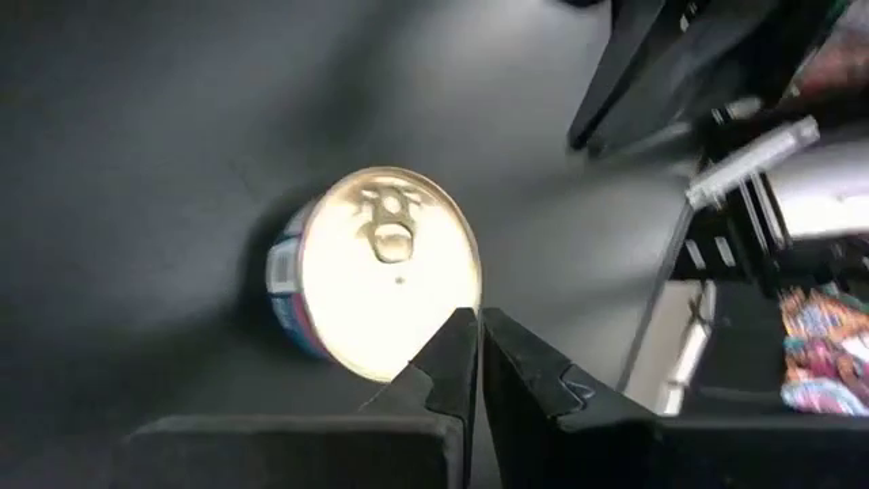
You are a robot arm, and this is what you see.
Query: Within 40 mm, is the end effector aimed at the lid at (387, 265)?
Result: Yes.
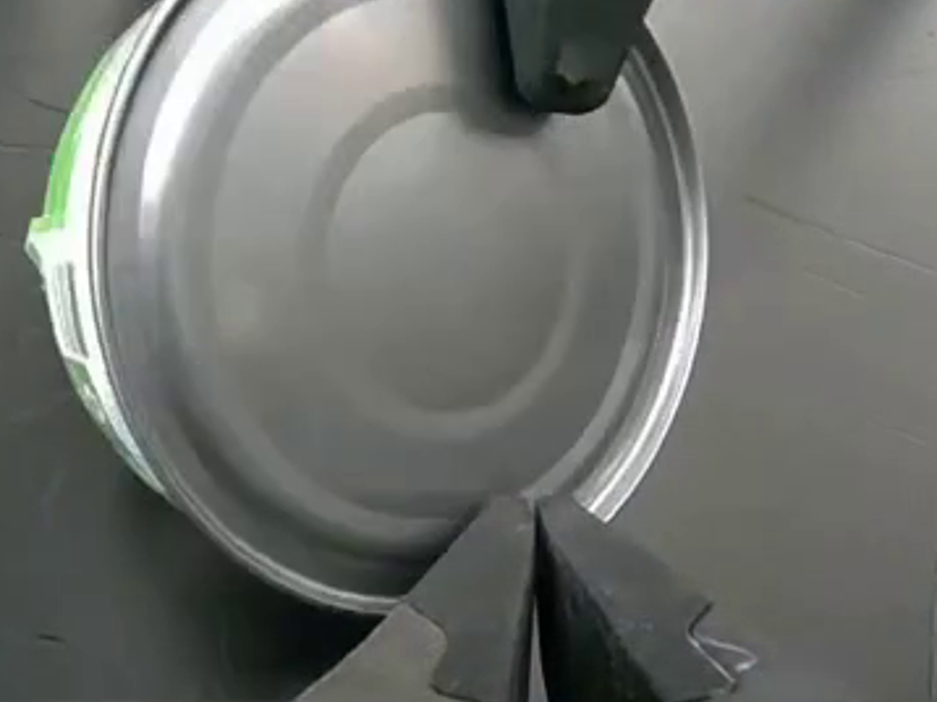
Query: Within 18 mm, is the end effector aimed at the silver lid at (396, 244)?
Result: No.
